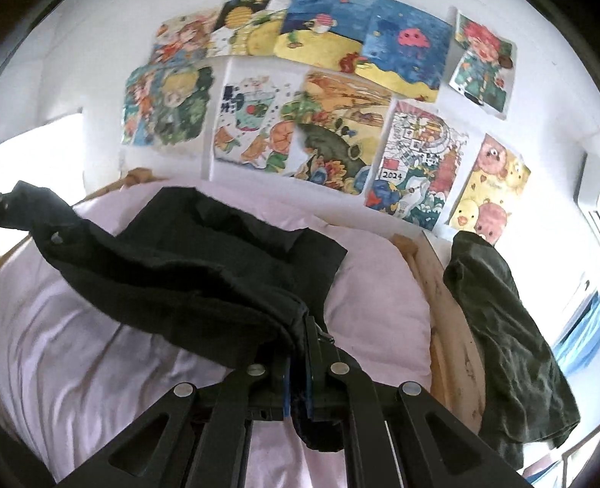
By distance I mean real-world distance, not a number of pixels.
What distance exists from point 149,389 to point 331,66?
81.6 centimetres

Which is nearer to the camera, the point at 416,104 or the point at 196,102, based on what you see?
the point at 416,104

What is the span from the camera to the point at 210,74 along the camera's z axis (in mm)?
586

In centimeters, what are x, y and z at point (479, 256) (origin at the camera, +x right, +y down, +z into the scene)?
(44.5, 2.3, 45.6)

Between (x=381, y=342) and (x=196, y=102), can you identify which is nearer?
(x=381, y=342)

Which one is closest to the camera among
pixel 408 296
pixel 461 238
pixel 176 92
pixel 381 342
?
pixel 381 342

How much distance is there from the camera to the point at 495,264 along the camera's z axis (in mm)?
443

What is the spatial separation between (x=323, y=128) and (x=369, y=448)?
716 mm

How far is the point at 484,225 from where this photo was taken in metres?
0.65

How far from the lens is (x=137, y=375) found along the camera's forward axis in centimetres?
21.7

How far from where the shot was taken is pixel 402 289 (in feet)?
1.53

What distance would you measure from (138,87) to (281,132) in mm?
665

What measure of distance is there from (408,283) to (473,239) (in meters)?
0.26

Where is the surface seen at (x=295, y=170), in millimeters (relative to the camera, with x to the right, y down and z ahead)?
(-13, -233, 720)

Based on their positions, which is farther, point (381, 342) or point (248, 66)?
point (248, 66)

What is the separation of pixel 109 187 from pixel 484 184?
132.5cm

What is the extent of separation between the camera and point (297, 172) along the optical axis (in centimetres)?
72.2

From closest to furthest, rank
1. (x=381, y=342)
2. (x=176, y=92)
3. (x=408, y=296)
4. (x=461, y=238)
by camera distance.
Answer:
(x=381, y=342) < (x=408, y=296) < (x=461, y=238) < (x=176, y=92)

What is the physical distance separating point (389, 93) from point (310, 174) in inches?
14.36

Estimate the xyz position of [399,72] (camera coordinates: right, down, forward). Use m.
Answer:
(0.283, -0.496, 0.493)

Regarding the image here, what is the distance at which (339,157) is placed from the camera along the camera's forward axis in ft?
2.20

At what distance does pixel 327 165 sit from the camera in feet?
2.27

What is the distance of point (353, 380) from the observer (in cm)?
6.5
